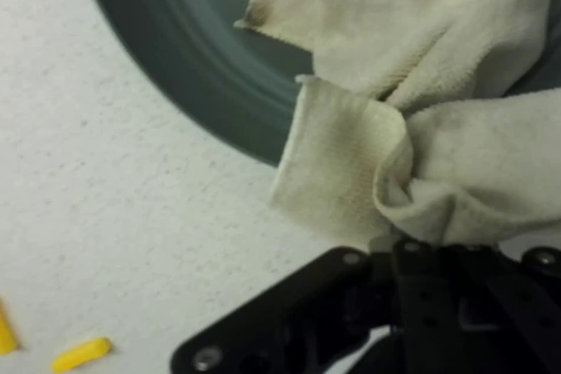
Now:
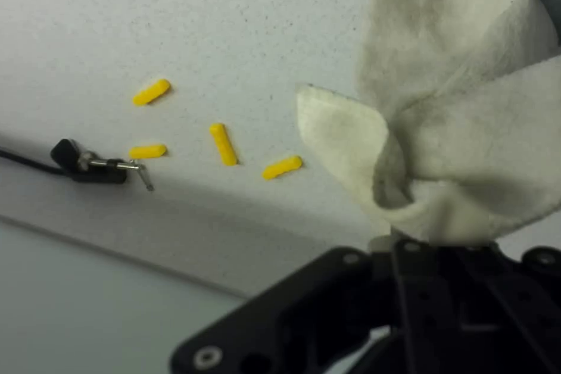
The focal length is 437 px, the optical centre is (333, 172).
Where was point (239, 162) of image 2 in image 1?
[20, 348]
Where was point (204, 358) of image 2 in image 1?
on the gripper
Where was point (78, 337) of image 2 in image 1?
out of view
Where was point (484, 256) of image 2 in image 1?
on the gripper
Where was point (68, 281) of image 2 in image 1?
out of view
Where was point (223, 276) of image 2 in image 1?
out of view
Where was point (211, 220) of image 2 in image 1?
out of view
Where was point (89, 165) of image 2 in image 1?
out of view
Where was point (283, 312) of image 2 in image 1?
on the gripper
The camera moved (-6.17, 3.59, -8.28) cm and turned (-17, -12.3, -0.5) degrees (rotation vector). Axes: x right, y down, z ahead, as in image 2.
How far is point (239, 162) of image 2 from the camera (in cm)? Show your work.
Same point in image 1: (20, 348)
Lens distortion: small
Without the rotation = (20, 348) rotated by (17, 12.3, 0.5) degrees = (158, 197)
Disparity in x = 158 - 239 = -81 px
Pixels from centre = 158 - 333 = -175 px
Depth = (focal length * move right - pixels from centre * move ahead) / disparity = (437 * (-6.17) - (-175) * (-8.28)) / (-81) = (-2696.29 - 1449) / (-81) = -4145.29 / (-81) = 51.2 cm
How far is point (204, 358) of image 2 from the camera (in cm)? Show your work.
Same point in image 1: it moves with the camera, so can't triangulate
Depth ≈ 8.5 cm
